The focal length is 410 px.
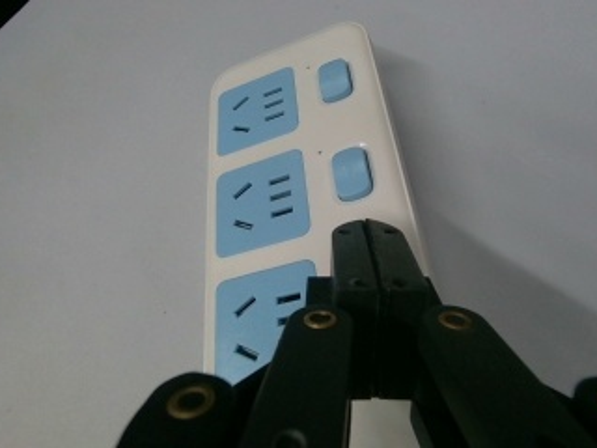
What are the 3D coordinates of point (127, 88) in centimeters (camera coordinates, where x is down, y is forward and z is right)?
(-8.5, 26.1, -10.7)

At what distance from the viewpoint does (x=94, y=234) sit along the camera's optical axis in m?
0.215

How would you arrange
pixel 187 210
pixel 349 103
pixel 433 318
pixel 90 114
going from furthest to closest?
pixel 90 114, pixel 187 210, pixel 349 103, pixel 433 318

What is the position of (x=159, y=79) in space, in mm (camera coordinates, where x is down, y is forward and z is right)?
(-88, 251, -84)

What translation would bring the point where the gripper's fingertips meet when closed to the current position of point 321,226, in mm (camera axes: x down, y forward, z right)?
(-6, 14, -8)

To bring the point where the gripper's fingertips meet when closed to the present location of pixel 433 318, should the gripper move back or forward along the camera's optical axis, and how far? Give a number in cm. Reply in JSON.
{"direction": "back", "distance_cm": 4.3}

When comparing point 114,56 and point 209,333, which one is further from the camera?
point 114,56

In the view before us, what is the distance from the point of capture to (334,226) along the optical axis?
4.87 inches

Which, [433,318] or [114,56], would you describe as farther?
[114,56]

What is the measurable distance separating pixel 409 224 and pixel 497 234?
0.173 ft

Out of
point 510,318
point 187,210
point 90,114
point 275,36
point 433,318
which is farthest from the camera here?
point 90,114

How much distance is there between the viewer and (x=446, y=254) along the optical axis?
0.136 m

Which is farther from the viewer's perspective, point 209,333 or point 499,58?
point 499,58

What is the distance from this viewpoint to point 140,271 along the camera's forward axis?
0.625 feet

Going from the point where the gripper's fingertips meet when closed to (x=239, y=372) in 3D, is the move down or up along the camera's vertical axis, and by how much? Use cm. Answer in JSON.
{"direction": "down", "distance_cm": 3.3}

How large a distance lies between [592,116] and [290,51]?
115 millimetres

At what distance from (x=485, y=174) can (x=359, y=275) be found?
0.292ft

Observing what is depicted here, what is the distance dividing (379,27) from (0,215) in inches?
9.83

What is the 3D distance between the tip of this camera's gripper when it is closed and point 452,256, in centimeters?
4.3

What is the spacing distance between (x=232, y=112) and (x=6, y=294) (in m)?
0.165

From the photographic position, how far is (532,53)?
15.3 centimetres

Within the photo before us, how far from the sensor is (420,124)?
6.36 inches

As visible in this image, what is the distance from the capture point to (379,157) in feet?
0.419

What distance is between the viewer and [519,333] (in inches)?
4.59

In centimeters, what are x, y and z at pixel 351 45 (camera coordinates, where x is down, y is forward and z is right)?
(-6.8, 15.4, 2.1)

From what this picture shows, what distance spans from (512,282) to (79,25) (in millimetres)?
363

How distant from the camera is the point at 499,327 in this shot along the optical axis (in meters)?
0.119
